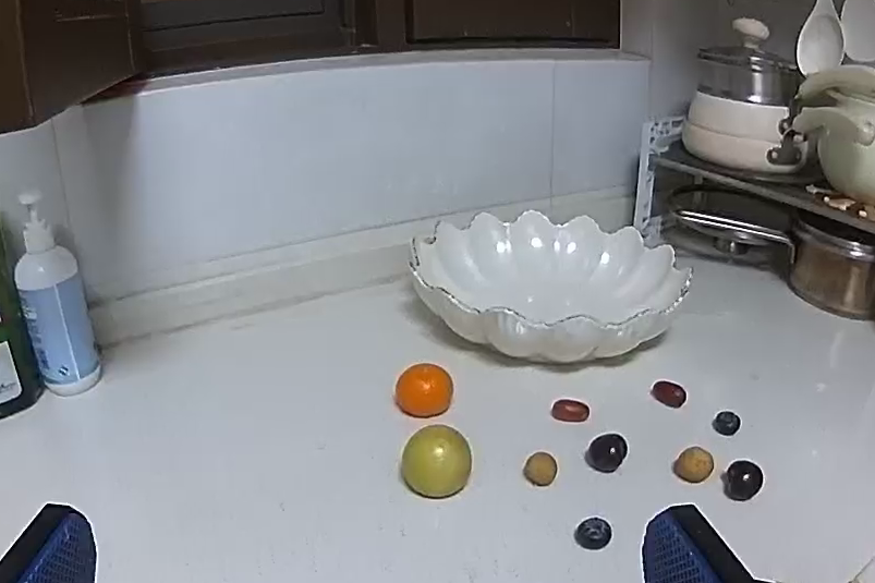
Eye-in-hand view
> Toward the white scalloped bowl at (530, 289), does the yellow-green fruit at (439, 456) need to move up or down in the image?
up
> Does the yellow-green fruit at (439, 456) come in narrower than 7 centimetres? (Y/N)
Y
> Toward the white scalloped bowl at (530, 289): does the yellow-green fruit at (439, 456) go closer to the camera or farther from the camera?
farther
